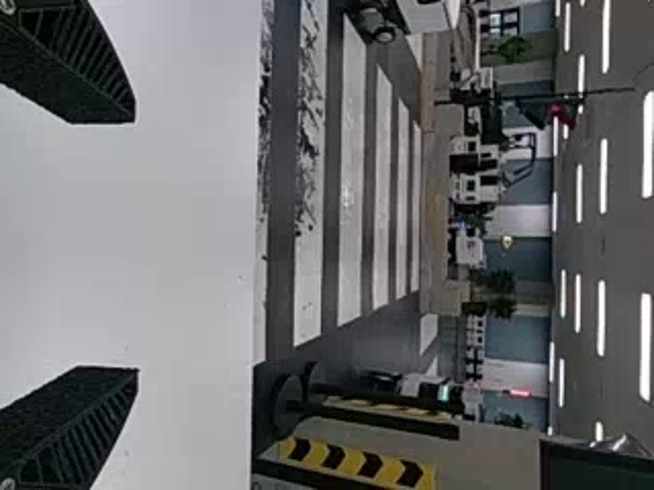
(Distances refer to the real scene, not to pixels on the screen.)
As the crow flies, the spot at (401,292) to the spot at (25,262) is 506.1 centimetres.
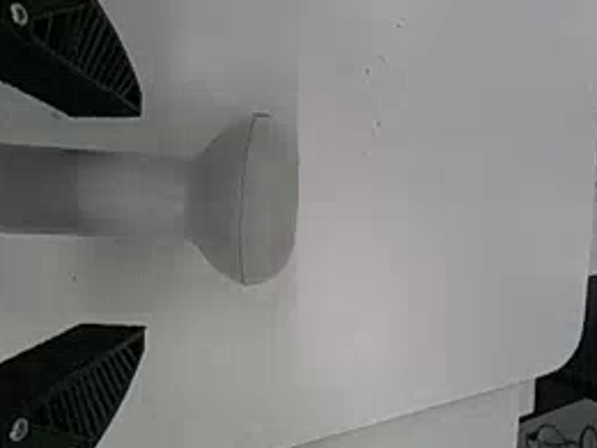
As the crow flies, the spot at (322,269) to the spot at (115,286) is 10.6 centimetres.
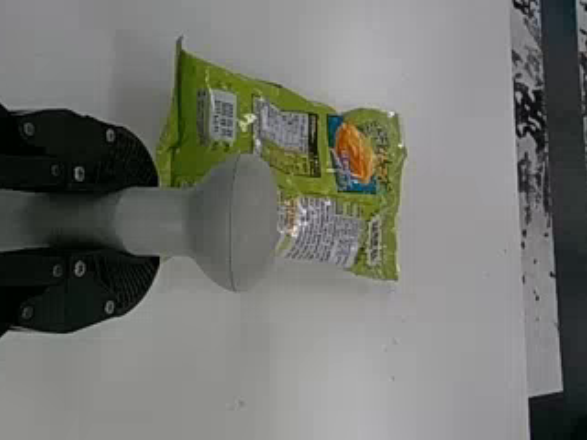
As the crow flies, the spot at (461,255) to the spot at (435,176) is 9.7 centimetres.
